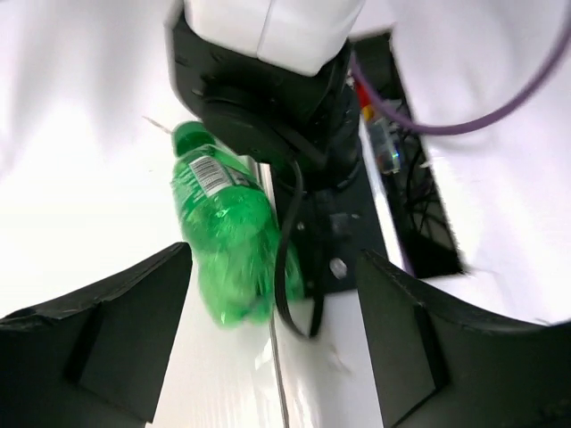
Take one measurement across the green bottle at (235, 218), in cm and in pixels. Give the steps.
True size ≈ 5.7 cm
Edges: (183, 235), (270, 207)
Size in pixels = sqrt((270 - 183)^2 + (235 - 207)^2) = 91 px
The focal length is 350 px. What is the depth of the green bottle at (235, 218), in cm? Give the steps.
Depth = focal length * true size / size in pixels = 350 * 5.7 / 91 = 21.9 cm
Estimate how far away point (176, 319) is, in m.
0.135
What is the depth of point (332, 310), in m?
0.228
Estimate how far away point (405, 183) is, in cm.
25.4
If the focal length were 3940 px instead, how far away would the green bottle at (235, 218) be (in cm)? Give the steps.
Depth = focal length * true size / size in pixels = 3940 * 5.7 / 91 = 246.8 cm
